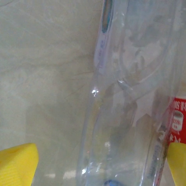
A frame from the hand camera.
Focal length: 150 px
The z-distance from the camera to pixel [36, 173] is 126 mm.
Taking depth into account, pixel [37, 58] and pixel [8, 41] are 23 mm apart.
From where the picture was taken, pixel [37, 58] is about 119 mm away.
The estimated depth of pixel [121, 40] from the camera is 126 mm.
Pixel [76, 139] appears at a camera distance of 128 mm.
The image puts pixel [8, 41] at a depth of 115 mm.
Measured point to point, pixel [36, 173] and pixel [130, 130] are 87 mm apart.
Pixel [130, 130] has a depth from the camera of 133 mm.
